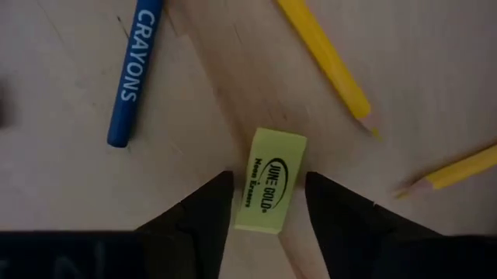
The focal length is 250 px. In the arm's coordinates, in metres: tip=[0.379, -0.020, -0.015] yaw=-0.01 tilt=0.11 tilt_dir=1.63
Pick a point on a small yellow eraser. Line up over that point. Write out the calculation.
Small yellow eraser: pixel (278, 146)
Spot straight below the gripper: (273, 185)
Error right in the image ≈ 0.001 m
Error up in the image ≈ 0.020 m
Image right, in the arm's axes = (cos(yaw), sin(yaw)) = (cos(-0.01), sin(-0.01)) = (1.000, -0.010)
Image up, in the arm's axes = (-sin(yaw), cos(yaw)) = (0.010, 1.000)
Move = error right * image right + error up * image up = 0.001 * (1.000, -0.010) + 0.020 * (0.010, 1.000) = (0.001, 0.020) m
Target = tip + move = (0.379, -0.020) + (0.001, 0.020) = (0.380, 0.000) m
Distance to move = sqrt(0.001^2 + 0.020^2) = 0.02002 m
Lined up before the move (within 0.02 m)? 0.02002 >= 0.02, so no
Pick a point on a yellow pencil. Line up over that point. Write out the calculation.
Yellow pencil: pixel (365, 112)
Spot straight below the gripper: (273, 185)
Error right in the image ≈ 0.034 m
Error up in the image ≈ 0.033 m
Image right, in the arm's axes = (cos(yaw), sin(yaw)) = (cos(-0.01), sin(-0.01)) = (1.000, -0.010)
Image up, in the arm's axes = (-sin(yaw), cos(yaw)) = (0.010, 1.000)
Move = error right * image right + error up * image up = 0.034 * (1.000, -0.010) + 0.033 * (0.010, 1.000) = (0.034, 0.033) m
Target = tip + move = (0.379, -0.020) + (0.034, 0.033) = (0.413, 0.013) m
Distance to move = sqrt(0.034^2 + 0.033^2) = 0.047 m
Lined up before the move (within 0.02 m)? 0.047 >= 0.02, so no
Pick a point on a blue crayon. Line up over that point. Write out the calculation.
Blue crayon: pixel (147, 12)
Spot straight below the gripper: (273, 185)
Error right in the image ≈ -0.043 m
Error up in the image ≈ 0.067 m
Image right, in the arm's axes = (cos(yaw), sin(yaw)) = (cos(-0.01), sin(-0.01)) = (1.000, -0.010)
Image up, in the arm's axes = (-sin(yaw), cos(yaw)) = (0.010, 1.000)
Move = error right * image right + error up * image up = -0.043 * (1.000, -0.010) + 0.067 * (0.010, 1.000) = (-0.042, 0.067) m
Target = tip + move = (0.379, -0.020) + (-0.042, 0.067) = (0.337, 0.047) m
Distance to move = sqrt((-0.042)^2 + 0.067^2) = 0.079 m
Lined up before the move (within 0.02 m)? 0.079 >= 0.02, so no
